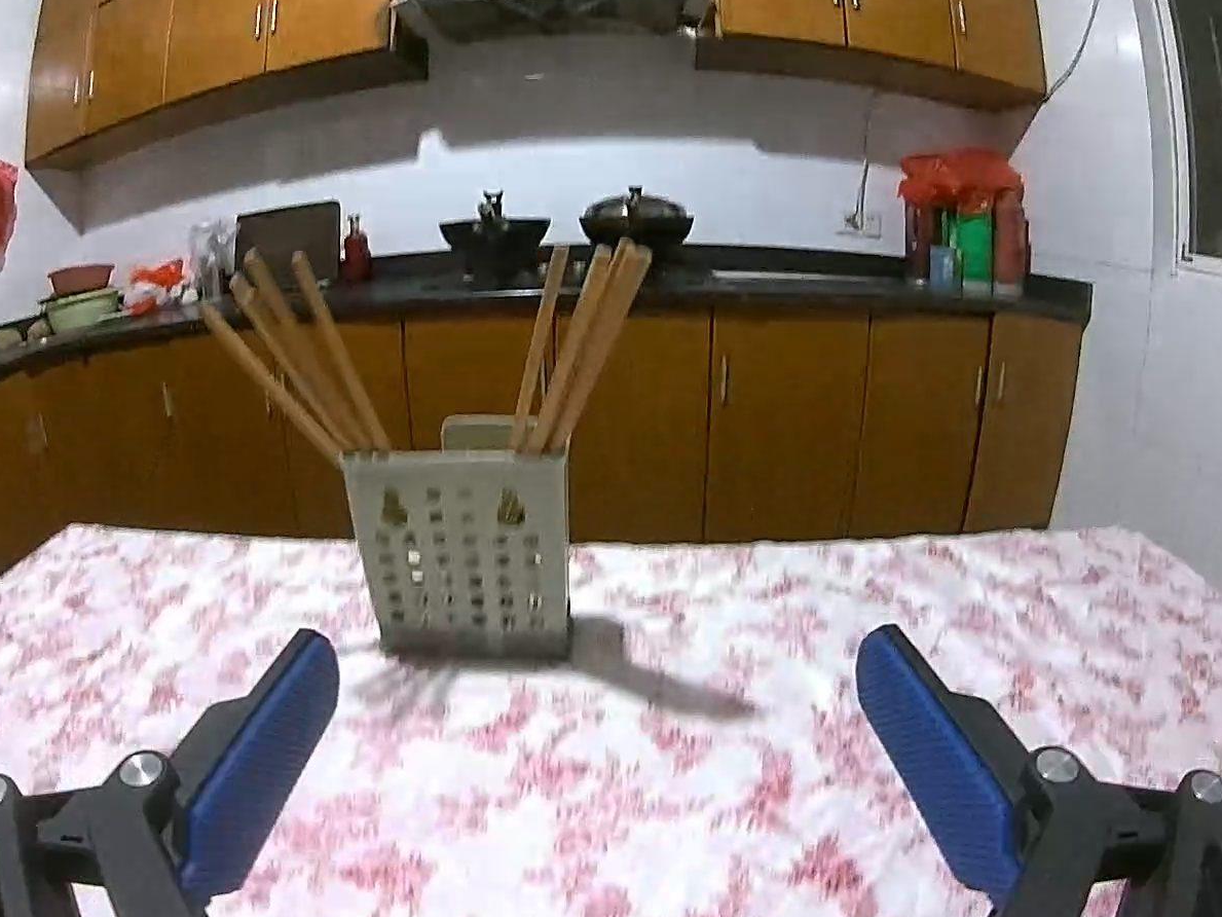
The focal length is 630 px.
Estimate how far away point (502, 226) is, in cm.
154.7
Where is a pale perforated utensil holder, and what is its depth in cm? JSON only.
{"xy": [463, 529], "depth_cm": 35.7}
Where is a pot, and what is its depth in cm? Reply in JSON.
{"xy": [652, 219], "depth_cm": 155.6}
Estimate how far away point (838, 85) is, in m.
1.753
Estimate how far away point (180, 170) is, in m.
1.829
